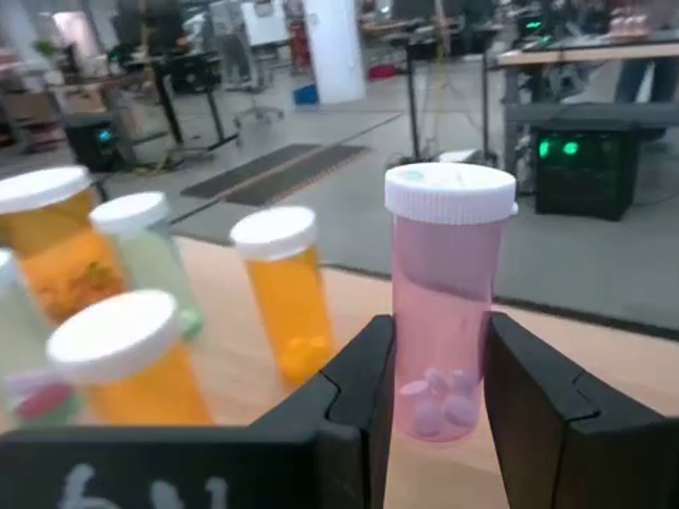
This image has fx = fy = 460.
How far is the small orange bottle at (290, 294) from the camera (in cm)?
16.0
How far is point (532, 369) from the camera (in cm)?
7.5
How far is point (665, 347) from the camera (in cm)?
16.5
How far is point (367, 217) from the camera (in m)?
2.85
